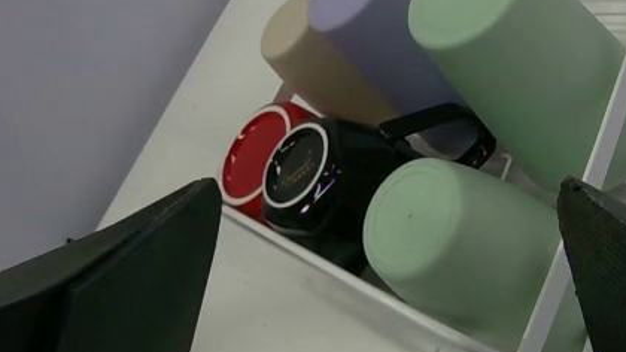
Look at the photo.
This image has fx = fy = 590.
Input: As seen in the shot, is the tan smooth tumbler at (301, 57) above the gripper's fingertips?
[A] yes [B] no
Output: [A] yes
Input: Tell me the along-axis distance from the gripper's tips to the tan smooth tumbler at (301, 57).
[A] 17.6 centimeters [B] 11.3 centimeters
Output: [A] 17.6 centimeters
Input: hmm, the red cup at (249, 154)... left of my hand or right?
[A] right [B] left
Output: [B] left
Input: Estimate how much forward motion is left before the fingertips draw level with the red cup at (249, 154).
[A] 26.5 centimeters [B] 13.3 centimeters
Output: [B] 13.3 centimeters
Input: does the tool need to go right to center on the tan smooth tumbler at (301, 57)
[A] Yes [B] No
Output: [B] No
